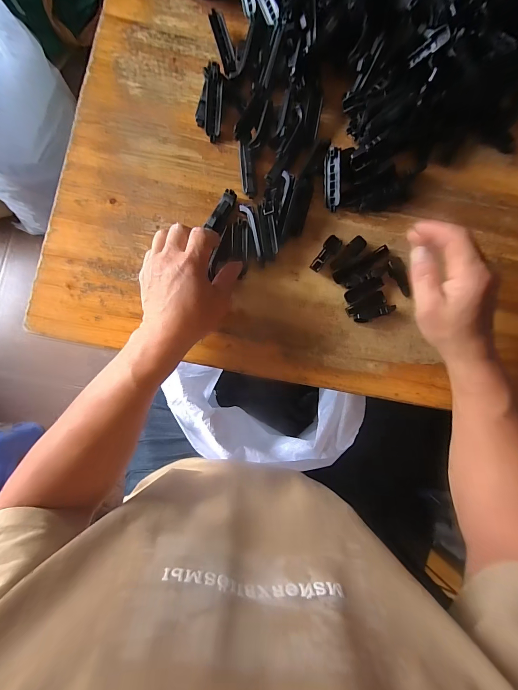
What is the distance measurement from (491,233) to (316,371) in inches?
11.88

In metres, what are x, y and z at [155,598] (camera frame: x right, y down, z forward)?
(-0.067, 0.165, 0.205)

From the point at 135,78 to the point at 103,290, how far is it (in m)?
0.272

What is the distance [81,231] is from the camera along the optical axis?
37.2 cm

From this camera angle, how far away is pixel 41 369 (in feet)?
3.758

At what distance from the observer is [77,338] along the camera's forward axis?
36.1cm

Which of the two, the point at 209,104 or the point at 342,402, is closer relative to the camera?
the point at 209,104

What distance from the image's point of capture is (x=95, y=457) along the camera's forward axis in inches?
11.97

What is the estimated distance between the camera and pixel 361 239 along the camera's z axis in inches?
15.32

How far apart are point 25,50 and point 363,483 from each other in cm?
105.5

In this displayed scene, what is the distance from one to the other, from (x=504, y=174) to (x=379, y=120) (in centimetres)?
20.2

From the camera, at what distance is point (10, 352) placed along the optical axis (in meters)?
1.175

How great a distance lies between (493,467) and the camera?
0.294 meters

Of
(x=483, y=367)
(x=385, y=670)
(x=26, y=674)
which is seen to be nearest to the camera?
(x=26, y=674)

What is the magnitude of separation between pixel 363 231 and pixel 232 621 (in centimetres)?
40.4

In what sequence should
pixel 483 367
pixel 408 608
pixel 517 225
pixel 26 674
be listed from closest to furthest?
pixel 26 674, pixel 408 608, pixel 483 367, pixel 517 225

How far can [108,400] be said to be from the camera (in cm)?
29.1

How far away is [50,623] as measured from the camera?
0.190 meters

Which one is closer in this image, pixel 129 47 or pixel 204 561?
pixel 204 561

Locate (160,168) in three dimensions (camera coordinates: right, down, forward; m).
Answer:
(-0.120, -0.217, 0.385)

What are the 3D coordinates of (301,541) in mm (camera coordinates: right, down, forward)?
(38, 176, 281)

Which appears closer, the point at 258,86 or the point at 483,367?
the point at 483,367

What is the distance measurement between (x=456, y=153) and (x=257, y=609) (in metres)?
0.552
